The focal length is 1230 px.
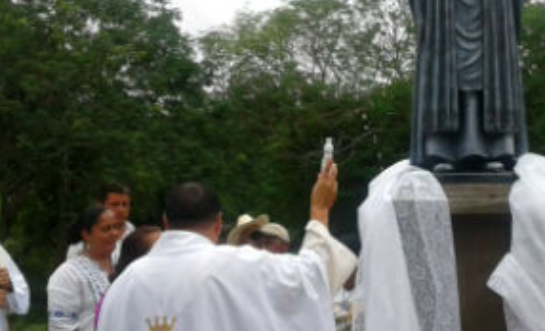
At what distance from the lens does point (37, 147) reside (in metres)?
21.4

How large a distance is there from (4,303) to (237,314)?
2.18 metres

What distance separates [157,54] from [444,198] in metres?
17.3

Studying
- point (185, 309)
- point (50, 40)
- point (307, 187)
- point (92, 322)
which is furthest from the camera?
point (307, 187)

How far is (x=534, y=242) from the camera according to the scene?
19.9ft

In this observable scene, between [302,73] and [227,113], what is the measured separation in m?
6.80

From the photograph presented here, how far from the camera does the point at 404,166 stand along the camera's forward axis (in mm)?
6803

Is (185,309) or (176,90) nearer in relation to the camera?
(185,309)

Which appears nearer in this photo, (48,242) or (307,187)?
(48,242)

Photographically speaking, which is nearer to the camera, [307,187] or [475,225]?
[475,225]

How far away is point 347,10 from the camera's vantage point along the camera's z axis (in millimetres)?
32202

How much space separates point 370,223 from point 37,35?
55.3 feet

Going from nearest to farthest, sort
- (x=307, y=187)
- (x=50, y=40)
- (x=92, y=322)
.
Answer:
(x=92, y=322)
(x=50, y=40)
(x=307, y=187)

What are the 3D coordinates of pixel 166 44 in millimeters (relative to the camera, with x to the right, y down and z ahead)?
(-1969, -2261, 23199)

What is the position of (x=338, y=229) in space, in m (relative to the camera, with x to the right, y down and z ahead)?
(1.50, 1.45, 28.26)

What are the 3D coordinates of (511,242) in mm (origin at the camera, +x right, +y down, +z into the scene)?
(1234, 401, 6335)

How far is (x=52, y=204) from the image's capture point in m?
22.7

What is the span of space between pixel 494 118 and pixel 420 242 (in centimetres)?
103

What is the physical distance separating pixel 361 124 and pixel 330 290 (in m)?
23.9

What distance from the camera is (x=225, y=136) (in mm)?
23615

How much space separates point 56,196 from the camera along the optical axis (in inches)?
886

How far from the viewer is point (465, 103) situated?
693 centimetres

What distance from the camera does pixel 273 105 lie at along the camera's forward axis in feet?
96.7
